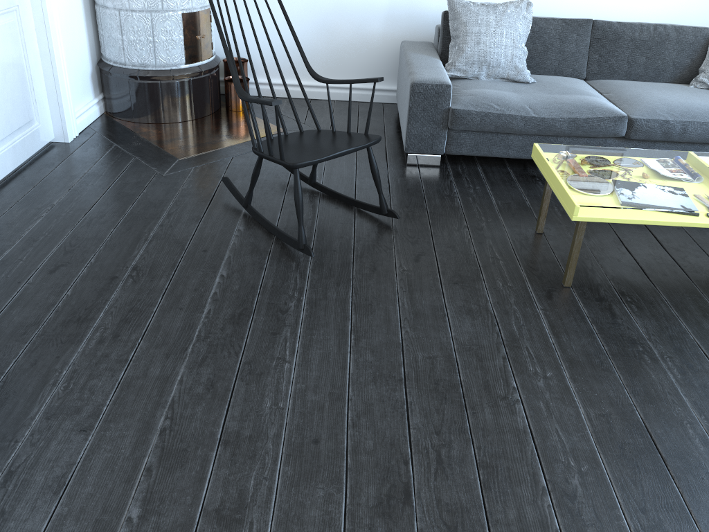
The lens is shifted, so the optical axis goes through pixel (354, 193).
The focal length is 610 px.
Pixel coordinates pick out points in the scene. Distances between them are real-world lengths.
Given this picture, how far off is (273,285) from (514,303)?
3.00ft

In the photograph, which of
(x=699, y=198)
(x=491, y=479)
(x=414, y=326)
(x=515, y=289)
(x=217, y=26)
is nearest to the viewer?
(x=491, y=479)

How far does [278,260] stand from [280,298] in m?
0.26

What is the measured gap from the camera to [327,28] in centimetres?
422

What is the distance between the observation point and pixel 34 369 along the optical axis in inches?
73.2

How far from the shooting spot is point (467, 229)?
279cm

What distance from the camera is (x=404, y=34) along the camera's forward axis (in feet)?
13.9

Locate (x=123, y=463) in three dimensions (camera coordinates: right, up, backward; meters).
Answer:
(-0.60, -0.70, -1.58)

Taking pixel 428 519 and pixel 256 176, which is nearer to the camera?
pixel 428 519

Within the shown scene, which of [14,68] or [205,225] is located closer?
[205,225]

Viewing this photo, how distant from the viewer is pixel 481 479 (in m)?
1.59

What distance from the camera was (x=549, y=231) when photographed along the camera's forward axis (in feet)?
9.23

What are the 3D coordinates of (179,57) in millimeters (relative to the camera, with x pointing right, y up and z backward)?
(-1064, 828, -3710)

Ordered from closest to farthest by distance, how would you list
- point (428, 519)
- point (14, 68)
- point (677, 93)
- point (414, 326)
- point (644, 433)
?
point (428, 519)
point (644, 433)
point (414, 326)
point (14, 68)
point (677, 93)

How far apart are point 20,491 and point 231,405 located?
0.55 metres

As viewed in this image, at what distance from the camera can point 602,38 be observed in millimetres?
3837

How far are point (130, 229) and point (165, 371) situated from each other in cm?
93

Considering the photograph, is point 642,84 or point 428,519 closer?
point 428,519

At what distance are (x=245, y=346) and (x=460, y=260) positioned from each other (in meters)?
0.99

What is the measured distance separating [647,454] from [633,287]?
874 millimetres

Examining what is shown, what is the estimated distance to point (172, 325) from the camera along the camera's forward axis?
2.08 meters

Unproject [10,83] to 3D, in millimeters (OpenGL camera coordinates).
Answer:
(-1685, 537, -2982)

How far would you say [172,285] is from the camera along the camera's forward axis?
2.29 metres
